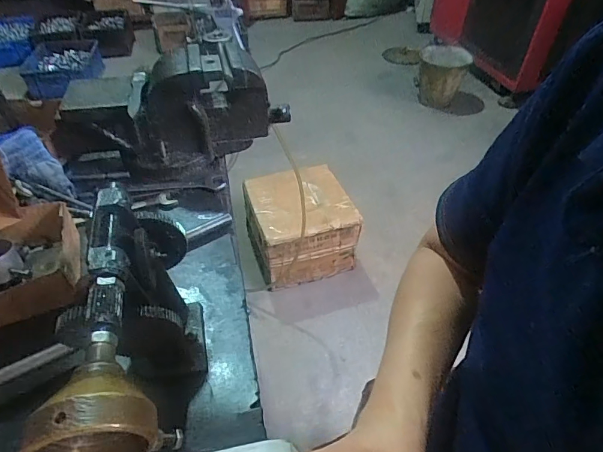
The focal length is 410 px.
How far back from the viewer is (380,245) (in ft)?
4.377

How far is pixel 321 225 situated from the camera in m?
1.121

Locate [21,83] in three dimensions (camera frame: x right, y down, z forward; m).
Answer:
(-1.370, -0.698, 2.004)

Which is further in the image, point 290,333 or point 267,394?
point 290,333

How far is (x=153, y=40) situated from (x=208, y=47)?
81.59 inches

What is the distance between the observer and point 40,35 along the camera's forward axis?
201.4 cm

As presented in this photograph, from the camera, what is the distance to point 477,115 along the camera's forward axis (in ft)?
6.985

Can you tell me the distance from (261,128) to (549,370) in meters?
0.559

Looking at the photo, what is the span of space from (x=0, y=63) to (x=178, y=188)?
74.50 inches

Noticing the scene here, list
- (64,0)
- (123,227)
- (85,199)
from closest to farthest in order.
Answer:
1. (123,227)
2. (85,199)
3. (64,0)

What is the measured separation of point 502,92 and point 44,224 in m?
2.270

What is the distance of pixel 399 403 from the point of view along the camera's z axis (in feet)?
0.873

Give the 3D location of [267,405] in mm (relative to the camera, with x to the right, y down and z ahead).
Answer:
(-80, 418, 953)

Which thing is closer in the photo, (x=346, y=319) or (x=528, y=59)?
(x=346, y=319)

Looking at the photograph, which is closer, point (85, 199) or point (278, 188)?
point (85, 199)

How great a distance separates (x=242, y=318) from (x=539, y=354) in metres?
0.311

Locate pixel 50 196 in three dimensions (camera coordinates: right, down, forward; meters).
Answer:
(-0.355, -0.041, 0.580)

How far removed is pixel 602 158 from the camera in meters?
0.164

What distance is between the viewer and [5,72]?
197.9cm

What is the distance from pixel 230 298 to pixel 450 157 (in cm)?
181.5

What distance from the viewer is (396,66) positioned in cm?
227.9

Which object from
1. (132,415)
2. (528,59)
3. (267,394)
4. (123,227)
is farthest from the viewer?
(528,59)

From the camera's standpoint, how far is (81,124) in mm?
567
